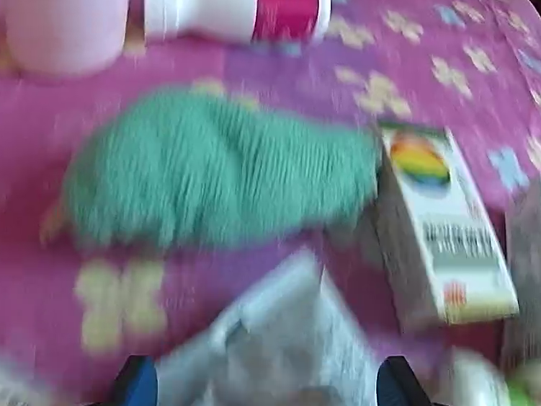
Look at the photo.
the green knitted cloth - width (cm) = 5.3
